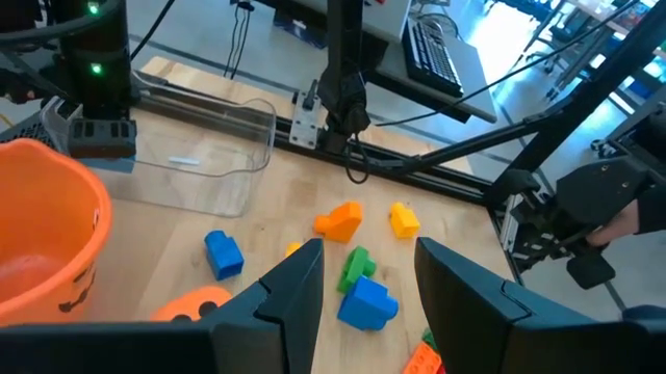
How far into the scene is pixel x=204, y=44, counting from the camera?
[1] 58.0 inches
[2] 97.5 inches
2
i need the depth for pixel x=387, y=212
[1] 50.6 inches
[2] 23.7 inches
2
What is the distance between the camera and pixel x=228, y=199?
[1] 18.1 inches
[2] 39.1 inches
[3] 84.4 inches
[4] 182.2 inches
1
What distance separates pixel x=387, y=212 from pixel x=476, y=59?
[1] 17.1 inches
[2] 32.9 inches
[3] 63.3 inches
2
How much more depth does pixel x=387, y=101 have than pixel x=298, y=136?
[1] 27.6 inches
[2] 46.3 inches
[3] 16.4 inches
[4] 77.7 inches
4
